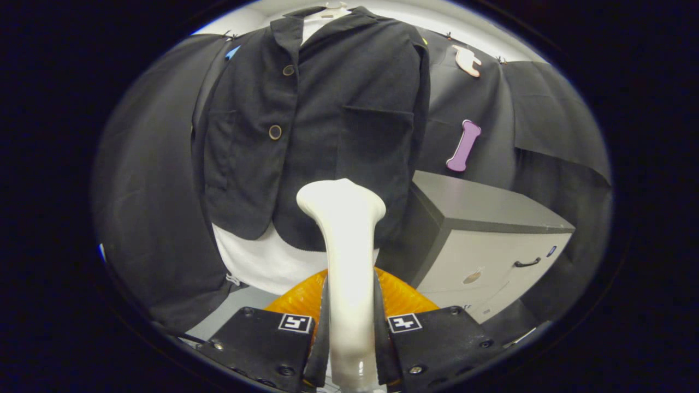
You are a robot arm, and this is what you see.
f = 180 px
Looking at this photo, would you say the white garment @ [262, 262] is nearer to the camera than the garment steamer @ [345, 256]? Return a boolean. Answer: False
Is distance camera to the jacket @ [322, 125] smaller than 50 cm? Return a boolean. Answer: True
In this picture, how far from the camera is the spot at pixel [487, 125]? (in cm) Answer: Roughly 63.6 cm.
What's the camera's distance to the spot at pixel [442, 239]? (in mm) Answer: Roughly 184 mm.
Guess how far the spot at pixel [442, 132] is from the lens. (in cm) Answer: Roughly 67.2 cm.
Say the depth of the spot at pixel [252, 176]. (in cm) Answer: Roughly 23.0 cm.
